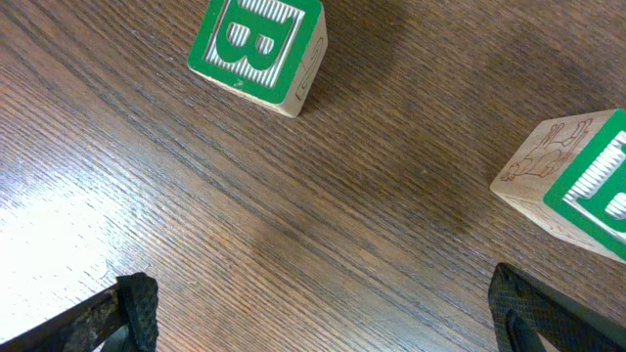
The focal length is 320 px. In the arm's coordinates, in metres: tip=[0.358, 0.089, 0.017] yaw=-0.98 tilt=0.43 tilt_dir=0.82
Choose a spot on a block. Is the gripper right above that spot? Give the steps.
Block: pixel (259, 47)
Where the gripper would land: (319, 261)
Gap right in the image: about -0.015 m
Gap up in the image: about 0.071 m
Image right, in the arm's axes = (cos(yaw), sin(yaw)) = (cos(-0.98), sin(-0.98)) = (0.557, -0.830)
Image up, in the arm's axes = (-sin(yaw), cos(yaw)) = (0.830, 0.557)
Move = gap right * image right + gap up * image up = -0.015 * (0.557, -0.830) + 0.071 * (0.830, 0.557) = (0.051, 0.052) m
Goal = tip + move = (0.358, 0.089) + (0.051, 0.052) = (0.409, 0.141) m
Length of the move = sqrt(0.051^2 + 0.052^2) = 0.073 m
Lined up (within 0.02 m)? 0.073 >= 0.02, so no
